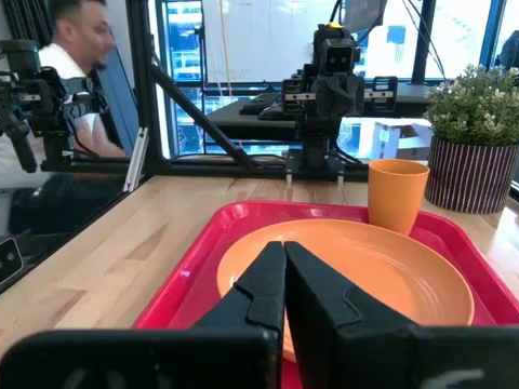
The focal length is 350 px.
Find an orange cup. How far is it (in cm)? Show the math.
Location: (399, 176)
Opposite edges: (369, 189), (421, 201)
Size in pixels = sqrt((421 - 369)**2 + (201 - 189)**2) = 53 px
Physical size ~ 7.1 cm
Depth = focal length * physical size / size in pixels = 350 * 7.1 / 53 = 46.9 cm
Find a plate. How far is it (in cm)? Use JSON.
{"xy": [401, 271], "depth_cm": 40.2}
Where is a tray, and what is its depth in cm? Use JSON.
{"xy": [187, 296], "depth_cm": 38.2}
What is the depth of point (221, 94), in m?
3.301
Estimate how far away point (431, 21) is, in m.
1.369
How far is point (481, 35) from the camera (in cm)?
316.8
